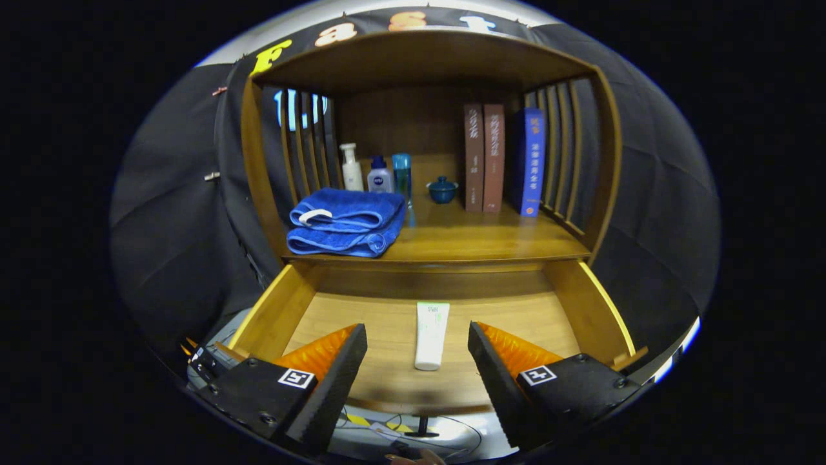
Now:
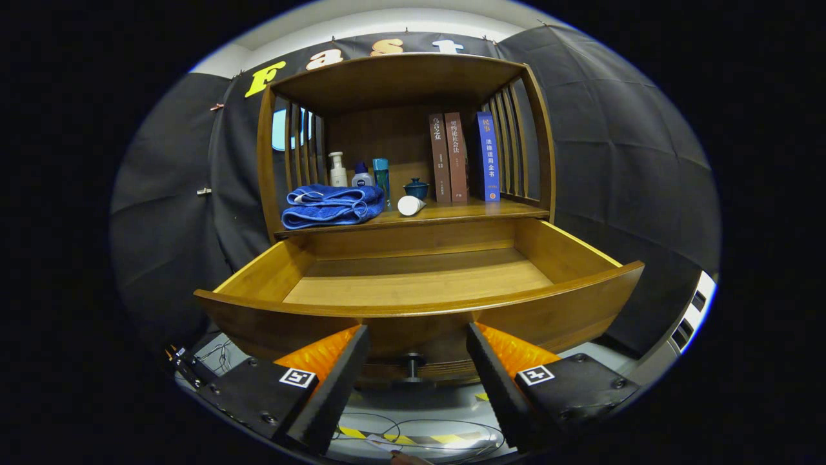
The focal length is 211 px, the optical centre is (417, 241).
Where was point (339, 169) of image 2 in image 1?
[353, 165]
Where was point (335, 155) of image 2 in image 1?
[348, 148]
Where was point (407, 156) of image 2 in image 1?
[433, 146]
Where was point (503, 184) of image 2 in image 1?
[544, 194]
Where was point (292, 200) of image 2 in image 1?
[295, 219]
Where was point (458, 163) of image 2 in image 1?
[495, 168]
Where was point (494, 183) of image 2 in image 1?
[534, 196]
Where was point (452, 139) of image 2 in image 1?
[491, 139]
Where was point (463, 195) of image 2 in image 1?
[496, 205]
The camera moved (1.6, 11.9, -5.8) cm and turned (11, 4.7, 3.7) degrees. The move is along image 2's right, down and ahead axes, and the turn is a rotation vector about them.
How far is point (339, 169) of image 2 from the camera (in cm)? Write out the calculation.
In image 1: (353, 165)
Lens distortion: too large to triangulate
Depth ≈ 50.4 cm
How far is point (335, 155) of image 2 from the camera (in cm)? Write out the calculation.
In image 1: (348, 148)
Lens distortion: too large to triangulate
Depth ≈ 48.5 cm
